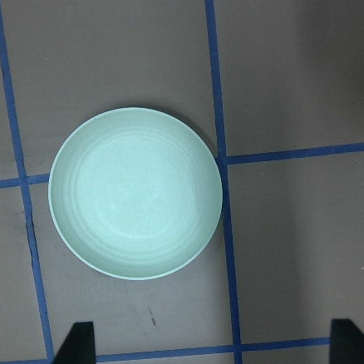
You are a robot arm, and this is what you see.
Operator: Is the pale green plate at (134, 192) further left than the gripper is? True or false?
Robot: true
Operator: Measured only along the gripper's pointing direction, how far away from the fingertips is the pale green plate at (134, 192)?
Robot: 0.311 m
